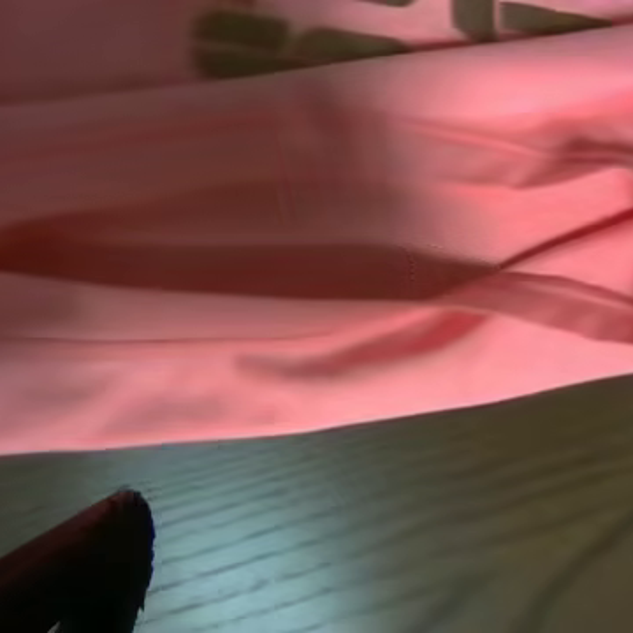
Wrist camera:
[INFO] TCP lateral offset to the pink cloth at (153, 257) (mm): left by 61
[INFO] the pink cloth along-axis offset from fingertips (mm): 70
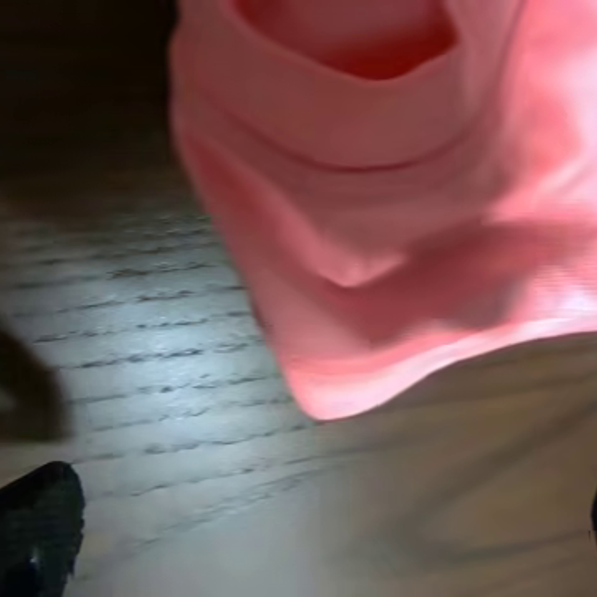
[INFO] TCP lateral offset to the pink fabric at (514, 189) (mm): right by 39
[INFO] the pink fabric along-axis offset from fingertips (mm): 40
